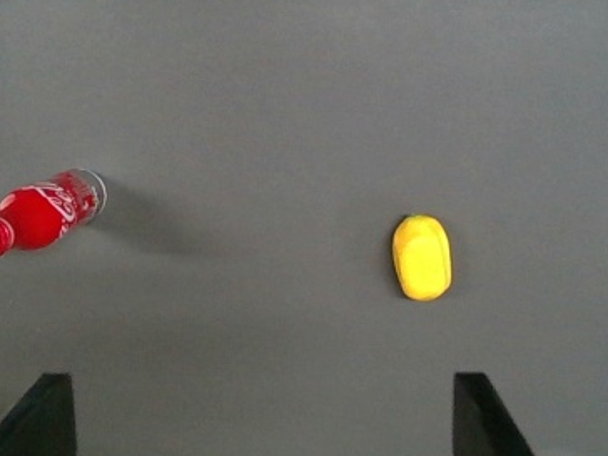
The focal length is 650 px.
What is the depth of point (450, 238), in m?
0.618
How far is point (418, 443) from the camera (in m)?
0.646
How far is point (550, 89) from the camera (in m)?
0.599
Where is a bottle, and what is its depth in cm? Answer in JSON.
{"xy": [42, 212], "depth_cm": 49.8}
